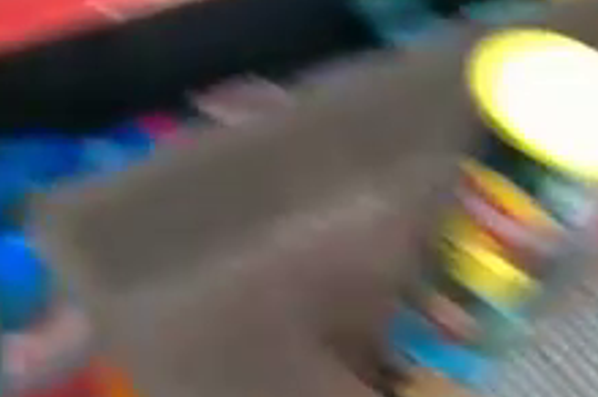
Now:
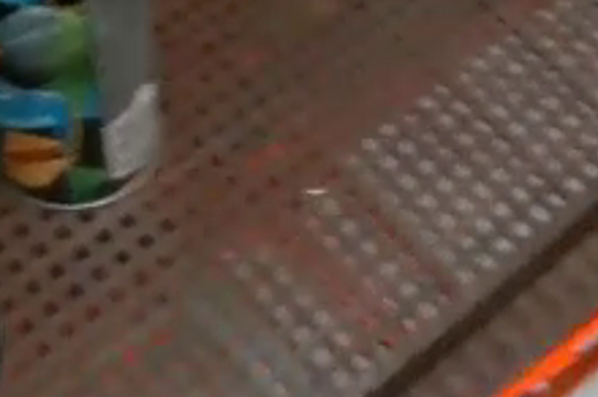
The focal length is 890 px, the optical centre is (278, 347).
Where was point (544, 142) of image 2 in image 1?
out of view
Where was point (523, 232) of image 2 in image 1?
out of view
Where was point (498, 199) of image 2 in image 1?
out of view
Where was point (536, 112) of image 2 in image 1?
out of view
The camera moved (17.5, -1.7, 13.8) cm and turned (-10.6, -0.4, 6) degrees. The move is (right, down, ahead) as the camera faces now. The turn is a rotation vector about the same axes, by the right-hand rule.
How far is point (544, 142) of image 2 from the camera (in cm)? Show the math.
In image 1: out of view, so can't triangulate
Depth ≈ 36.0 cm
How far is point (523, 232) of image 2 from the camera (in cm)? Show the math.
In image 1: out of view, so can't triangulate
Depth ≈ 34.2 cm
